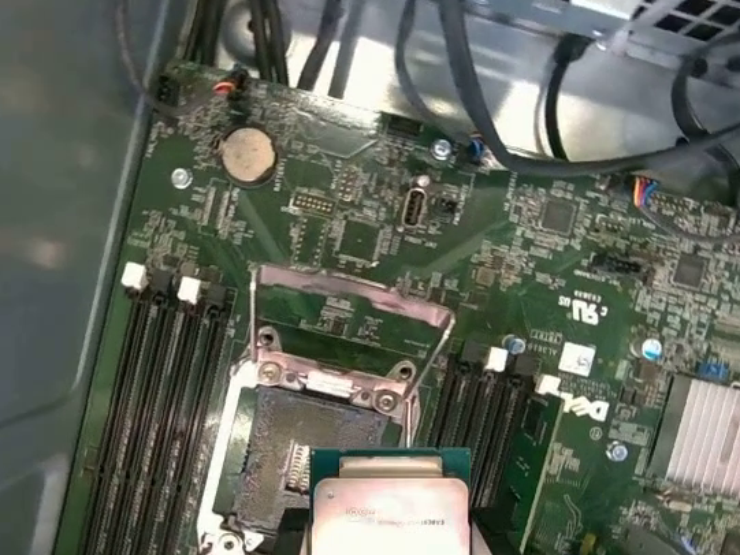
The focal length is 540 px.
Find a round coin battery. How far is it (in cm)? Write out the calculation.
Location: (249, 153)
Opposite edges: (239, 128), (259, 184)
Span in the image = √((259 − 239)² + (184 − 128)²) = 59 px
Physical span ≈ 2.2 cm
Depth = focal length × physical span / span in the image = 540 × 2.2 / 59 = 20.1 cm
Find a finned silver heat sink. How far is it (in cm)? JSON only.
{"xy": [724, 429], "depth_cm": 21.4}
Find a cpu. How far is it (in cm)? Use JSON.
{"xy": [391, 552], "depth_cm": 14.7}
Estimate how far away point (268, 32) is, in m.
0.22
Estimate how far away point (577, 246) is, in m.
0.22
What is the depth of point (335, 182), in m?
0.21
